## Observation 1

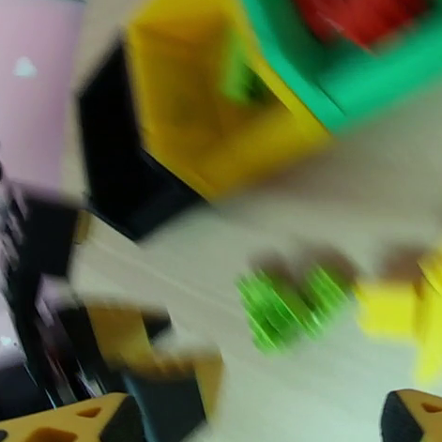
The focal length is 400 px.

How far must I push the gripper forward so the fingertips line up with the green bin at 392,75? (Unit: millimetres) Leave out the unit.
165
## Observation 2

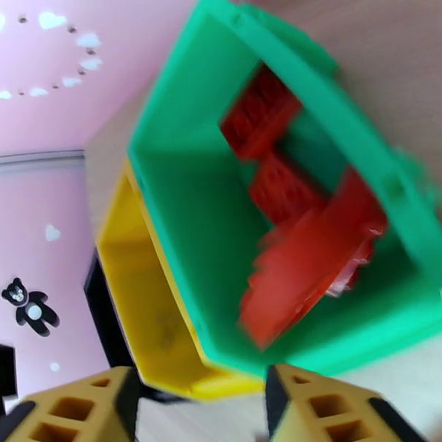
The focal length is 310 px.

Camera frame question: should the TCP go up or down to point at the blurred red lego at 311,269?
up
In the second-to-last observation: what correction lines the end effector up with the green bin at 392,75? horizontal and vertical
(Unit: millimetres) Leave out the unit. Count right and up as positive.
[76, 64]
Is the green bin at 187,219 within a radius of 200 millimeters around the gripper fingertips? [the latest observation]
yes
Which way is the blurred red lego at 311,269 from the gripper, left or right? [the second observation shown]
right
